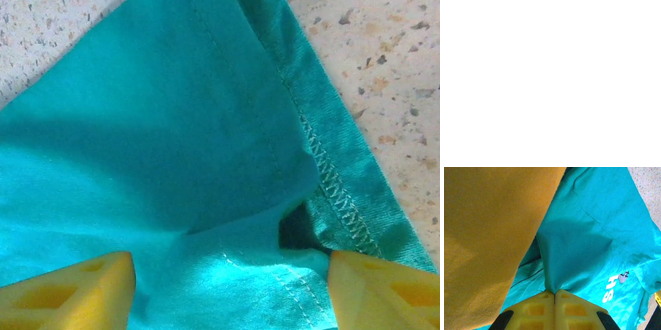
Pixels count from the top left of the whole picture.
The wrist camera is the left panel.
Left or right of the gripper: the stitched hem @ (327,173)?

Right

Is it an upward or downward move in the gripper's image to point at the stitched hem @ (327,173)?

Up

